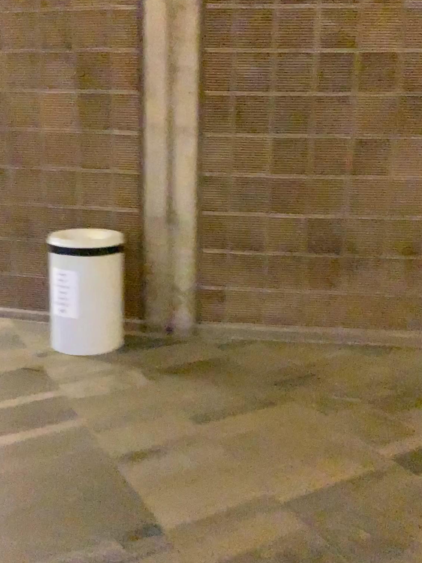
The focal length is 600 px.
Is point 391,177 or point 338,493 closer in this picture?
point 338,493

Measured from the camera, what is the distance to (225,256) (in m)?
3.98

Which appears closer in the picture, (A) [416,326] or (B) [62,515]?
(B) [62,515]

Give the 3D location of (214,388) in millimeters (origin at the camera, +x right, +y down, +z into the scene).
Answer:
(18, 568, 3229)

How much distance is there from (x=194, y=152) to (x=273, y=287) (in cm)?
103

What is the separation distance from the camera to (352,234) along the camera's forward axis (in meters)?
3.89

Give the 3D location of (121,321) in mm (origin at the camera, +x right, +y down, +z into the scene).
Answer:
(-594, 262, 4006)

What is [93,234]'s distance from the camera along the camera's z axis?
3770 millimetres

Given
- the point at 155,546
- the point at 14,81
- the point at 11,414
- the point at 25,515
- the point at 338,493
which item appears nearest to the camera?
the point at 155,546

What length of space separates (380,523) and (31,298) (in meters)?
2.91

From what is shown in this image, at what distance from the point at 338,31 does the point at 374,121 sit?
0.59m

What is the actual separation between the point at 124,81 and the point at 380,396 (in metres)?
2.42

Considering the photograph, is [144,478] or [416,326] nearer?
[144,478]

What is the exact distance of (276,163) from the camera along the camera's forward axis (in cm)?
380

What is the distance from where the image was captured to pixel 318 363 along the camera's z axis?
362 centimetres

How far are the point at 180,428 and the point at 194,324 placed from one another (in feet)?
4.38

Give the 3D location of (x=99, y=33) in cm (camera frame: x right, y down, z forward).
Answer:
(-71, -156, 369)

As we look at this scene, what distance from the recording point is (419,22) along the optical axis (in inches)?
139

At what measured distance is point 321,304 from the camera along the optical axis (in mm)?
4018

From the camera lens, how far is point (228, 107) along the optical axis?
373 centimetres

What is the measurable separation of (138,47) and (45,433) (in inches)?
92.0

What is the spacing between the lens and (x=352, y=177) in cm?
380

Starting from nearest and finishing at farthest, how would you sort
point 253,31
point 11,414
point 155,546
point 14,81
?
point 155,546, point 11,414, point 253,31, point 14,81
